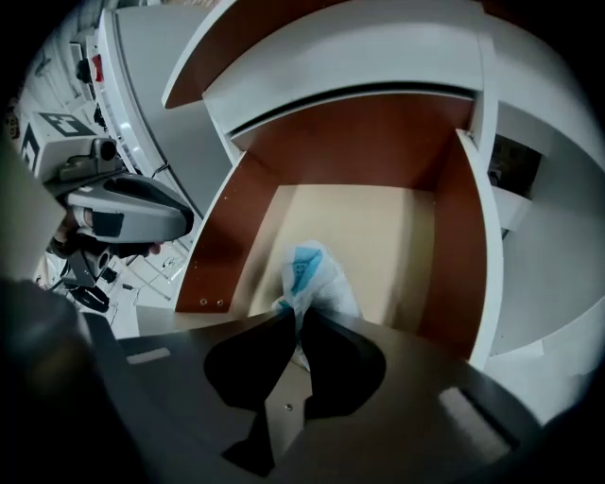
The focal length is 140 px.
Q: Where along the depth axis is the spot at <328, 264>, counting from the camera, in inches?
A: About 4.3 inches
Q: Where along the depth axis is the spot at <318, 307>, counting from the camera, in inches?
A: About 4.1 inches
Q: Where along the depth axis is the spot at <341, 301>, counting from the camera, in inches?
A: About 4.1 inches
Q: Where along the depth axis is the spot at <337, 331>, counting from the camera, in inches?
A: About 2.7 inches
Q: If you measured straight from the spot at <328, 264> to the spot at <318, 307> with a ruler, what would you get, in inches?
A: About 1.3 inches
